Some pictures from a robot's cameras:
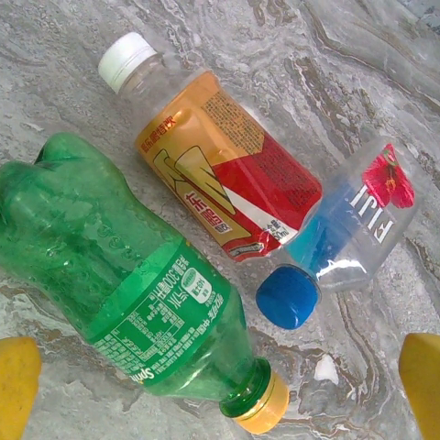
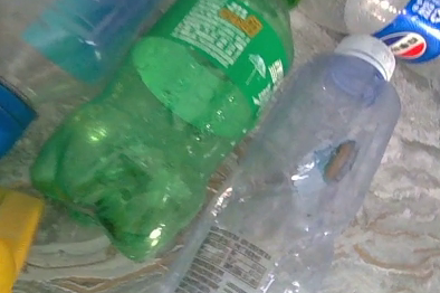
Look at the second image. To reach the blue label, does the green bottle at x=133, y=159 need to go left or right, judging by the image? right
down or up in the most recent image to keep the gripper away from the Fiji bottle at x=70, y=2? down
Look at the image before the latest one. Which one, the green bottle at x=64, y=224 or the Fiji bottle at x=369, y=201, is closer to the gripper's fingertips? green bottle
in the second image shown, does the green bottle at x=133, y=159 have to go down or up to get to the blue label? up
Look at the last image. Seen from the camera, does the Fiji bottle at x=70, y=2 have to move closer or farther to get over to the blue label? farther
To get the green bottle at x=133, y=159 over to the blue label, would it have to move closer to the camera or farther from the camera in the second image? farther
